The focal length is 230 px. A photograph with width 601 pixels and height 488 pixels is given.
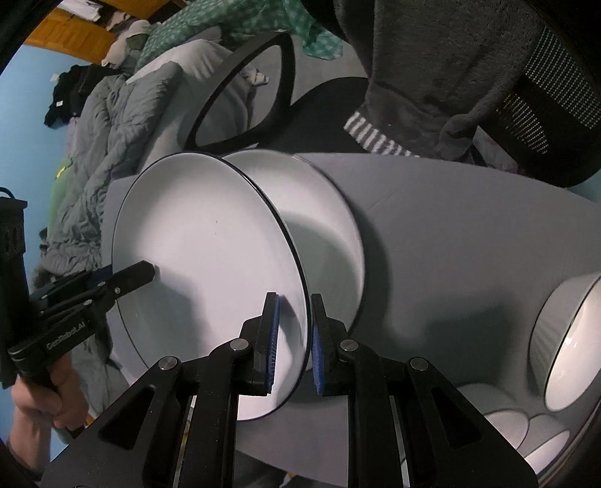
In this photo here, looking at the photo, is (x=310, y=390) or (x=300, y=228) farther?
(x=310, y=390)

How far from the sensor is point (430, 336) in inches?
5.62

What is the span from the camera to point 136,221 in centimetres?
15.0

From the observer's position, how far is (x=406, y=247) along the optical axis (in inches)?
5.94

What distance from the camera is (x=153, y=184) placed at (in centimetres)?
13.4

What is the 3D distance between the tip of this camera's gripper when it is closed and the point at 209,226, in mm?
71

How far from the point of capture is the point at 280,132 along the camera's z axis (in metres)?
0.424

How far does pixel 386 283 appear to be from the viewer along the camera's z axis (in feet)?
0.516

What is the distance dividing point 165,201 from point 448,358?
244 mm

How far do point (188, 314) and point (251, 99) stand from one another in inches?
44.45

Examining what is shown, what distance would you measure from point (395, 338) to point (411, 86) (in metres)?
0.344

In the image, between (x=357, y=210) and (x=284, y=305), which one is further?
(x=357, y=210)

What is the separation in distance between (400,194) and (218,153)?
35.8 centimetres

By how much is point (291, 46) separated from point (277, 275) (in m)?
0.419

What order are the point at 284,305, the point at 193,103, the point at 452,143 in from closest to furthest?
the point at 284,305
the point at 452,143
the point at 193,103

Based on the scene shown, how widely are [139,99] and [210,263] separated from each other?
2.724 feet

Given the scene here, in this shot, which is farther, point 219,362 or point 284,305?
point 284,305

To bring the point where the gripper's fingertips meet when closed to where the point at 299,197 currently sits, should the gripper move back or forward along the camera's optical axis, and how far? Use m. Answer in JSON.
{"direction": "forward", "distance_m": 0.025}

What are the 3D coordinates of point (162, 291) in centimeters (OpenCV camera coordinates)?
(-10.2, 3.8, 16.1)

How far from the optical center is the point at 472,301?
12.9 centimetres

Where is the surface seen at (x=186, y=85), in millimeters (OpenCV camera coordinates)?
(-388, -586, 648)

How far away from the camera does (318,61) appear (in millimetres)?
843

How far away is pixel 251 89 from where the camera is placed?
951 mm

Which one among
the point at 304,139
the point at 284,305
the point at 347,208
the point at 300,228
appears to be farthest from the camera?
the point at 304,139

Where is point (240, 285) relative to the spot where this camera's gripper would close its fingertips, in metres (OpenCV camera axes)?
(-0.031, -0.012, 0.005)

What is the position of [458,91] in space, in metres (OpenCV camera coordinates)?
(0.221, -0.201, 0.195)

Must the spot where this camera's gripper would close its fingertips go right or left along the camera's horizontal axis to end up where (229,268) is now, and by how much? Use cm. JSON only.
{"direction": "left", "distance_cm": 3.9}
